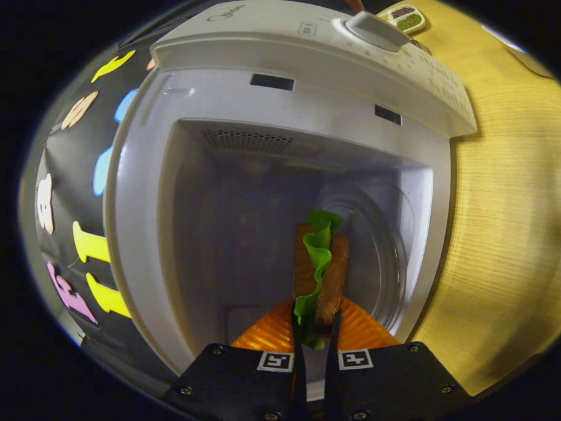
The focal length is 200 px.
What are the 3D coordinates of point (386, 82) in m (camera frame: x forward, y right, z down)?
(0.073, 0.053, -0.081)

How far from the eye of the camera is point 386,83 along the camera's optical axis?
7.5cm

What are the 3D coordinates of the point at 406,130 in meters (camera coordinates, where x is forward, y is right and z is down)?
(0.100, 0.080, -0.062)

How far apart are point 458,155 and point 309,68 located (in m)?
0.16

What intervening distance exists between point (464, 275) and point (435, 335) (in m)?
0.09

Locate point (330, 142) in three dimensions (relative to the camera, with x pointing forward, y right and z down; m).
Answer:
(0.102, 0.027, -0.044)

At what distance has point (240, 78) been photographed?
75mm

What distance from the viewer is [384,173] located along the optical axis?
0.16 meters

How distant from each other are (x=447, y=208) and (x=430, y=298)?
0.11 m

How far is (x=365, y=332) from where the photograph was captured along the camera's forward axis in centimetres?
7.5

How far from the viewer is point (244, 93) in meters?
0.08

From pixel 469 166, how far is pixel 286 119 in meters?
0.17

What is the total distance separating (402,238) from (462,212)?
6.8 cm

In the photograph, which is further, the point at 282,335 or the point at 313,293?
the point at 313,293

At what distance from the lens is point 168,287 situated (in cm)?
8.1

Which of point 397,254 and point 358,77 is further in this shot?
point 397,254

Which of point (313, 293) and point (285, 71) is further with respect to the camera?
point (313, 293)

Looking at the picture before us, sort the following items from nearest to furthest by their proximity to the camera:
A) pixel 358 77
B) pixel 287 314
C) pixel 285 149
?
pixel 358 77, pixel 287 314, pixel 285 149

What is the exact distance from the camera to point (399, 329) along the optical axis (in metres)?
0.13

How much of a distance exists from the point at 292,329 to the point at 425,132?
6.75 inches

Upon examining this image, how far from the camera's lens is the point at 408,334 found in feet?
0.43

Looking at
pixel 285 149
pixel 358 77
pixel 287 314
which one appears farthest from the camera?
pixel 285 149

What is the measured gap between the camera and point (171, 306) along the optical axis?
3.12 inches
